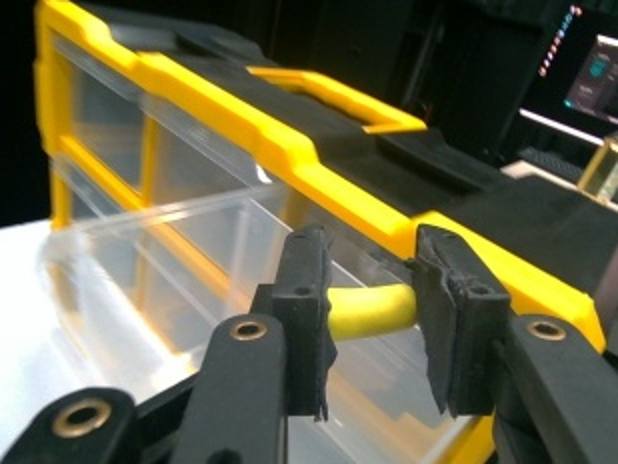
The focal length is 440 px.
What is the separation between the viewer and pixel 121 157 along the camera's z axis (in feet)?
1.04

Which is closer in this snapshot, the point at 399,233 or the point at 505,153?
the point at 399,233

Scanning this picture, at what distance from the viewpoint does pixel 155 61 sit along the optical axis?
0.814ft

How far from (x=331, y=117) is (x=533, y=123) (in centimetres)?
141.1

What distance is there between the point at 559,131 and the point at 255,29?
1.01 meters

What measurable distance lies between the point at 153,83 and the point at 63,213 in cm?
20.7

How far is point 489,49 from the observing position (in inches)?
59.12

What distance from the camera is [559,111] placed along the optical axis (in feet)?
4.38

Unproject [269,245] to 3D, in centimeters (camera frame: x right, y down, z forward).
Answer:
(-1.6, 0.5, 18.3)

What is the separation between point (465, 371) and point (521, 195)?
16.4 centimetres

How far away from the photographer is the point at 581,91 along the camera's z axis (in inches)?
50.65

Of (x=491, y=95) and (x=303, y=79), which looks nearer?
(x=303, y=79)

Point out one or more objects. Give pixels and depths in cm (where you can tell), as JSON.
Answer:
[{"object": "bottle", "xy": [611, 159], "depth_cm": 106.8}, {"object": "open drawer", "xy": [211, 253], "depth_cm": 18.6}, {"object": "yellow foam earplug", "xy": [371, 311]}]

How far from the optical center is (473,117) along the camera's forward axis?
62.57 inches

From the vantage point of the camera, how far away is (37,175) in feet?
3.69

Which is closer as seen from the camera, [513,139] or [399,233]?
[399,233]

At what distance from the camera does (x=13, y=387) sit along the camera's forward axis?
1.312 ft

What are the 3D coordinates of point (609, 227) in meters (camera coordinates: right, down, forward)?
(0.146, -0.002, 0.202)
